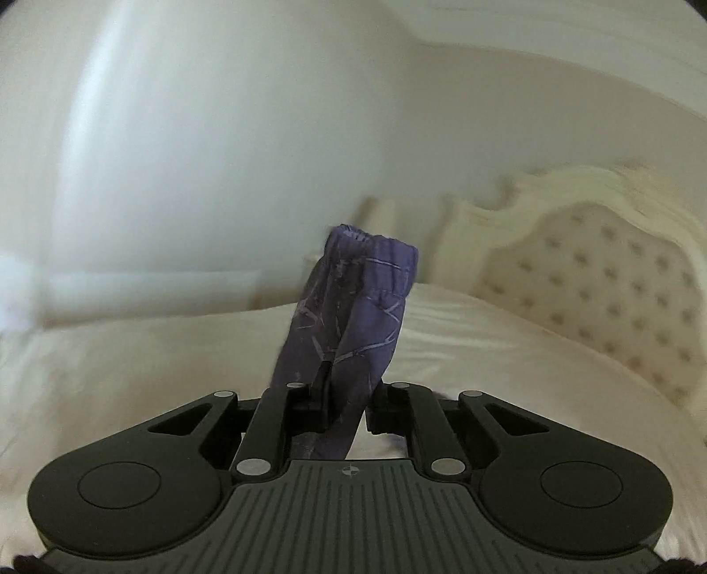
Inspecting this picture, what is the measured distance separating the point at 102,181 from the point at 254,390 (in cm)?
93.4

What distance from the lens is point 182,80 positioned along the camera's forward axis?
0.852m

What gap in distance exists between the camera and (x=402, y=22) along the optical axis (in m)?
1.388

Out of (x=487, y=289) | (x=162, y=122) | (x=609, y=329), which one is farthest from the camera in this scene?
(x=487, y=289)

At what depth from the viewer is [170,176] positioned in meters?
1.022

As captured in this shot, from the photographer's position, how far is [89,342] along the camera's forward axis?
410 millimetres

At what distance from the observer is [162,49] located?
724 mm

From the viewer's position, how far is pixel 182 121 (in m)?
0.946

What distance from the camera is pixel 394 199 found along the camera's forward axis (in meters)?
1.794

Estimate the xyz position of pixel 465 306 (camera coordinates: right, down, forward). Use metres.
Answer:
(0.442, 0.029, 1.260)

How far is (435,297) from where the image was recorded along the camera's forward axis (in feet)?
4.213

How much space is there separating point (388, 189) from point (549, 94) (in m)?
1.089

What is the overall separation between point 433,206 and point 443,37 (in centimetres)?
109.5

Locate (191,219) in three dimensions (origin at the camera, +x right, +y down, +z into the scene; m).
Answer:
(-0.635, -0.314, 1.168)

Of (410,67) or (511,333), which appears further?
(410,67)

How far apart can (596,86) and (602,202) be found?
2.025ft

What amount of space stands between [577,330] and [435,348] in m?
0.802

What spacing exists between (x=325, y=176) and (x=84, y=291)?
1225 millimetres

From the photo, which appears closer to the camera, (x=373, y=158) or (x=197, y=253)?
(x=197, y=253)

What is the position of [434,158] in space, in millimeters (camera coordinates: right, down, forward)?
(446, -775, 1682)

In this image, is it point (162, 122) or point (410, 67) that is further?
point (410, 67)

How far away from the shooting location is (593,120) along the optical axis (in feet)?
3.486

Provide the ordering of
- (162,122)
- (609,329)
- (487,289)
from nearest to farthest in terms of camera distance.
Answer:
1. (162,122)
2. (609,329)
3. (487,289)
